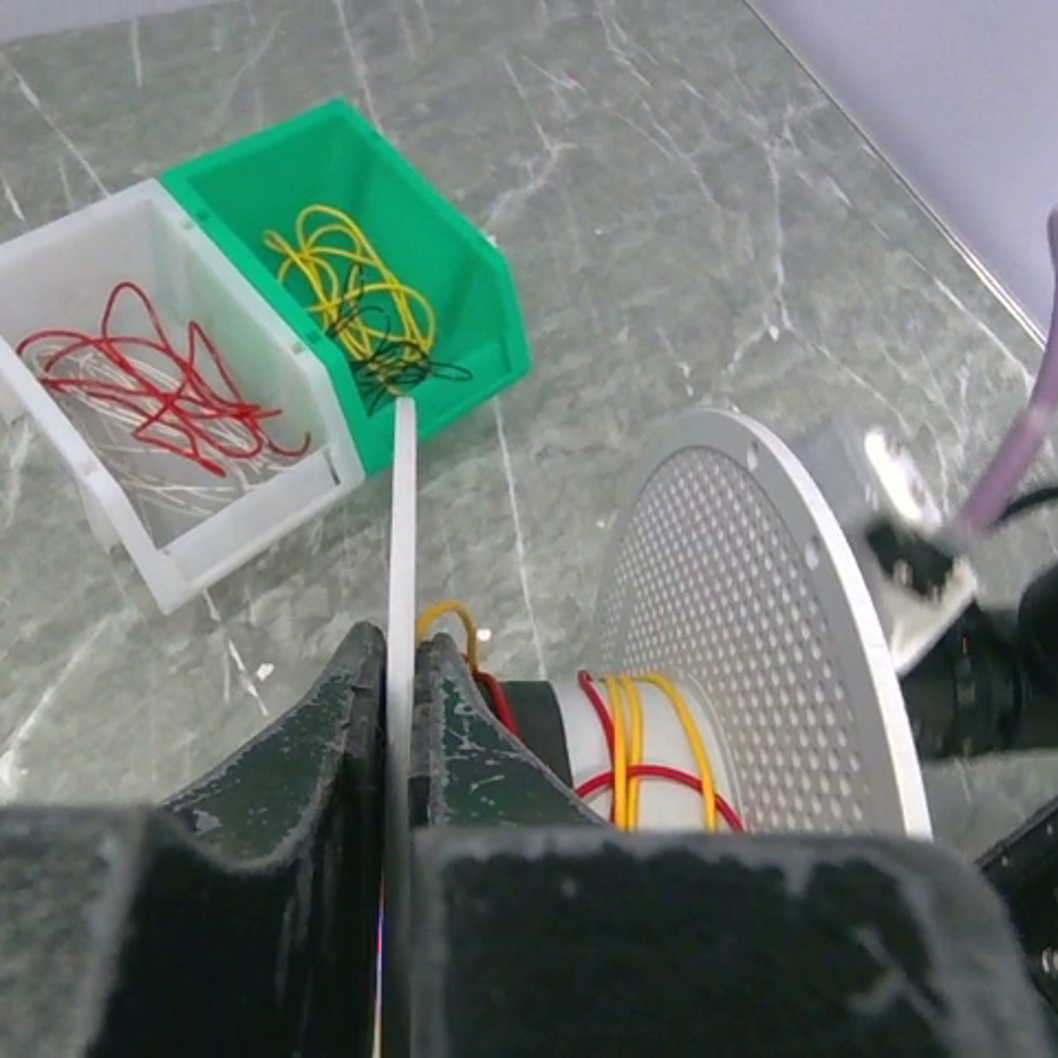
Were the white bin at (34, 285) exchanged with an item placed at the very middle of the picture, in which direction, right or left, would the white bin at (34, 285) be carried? right
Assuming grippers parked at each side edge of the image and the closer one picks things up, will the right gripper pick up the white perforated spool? yes
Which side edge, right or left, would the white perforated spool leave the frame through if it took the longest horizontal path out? left
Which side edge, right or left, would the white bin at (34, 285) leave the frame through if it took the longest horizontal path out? right
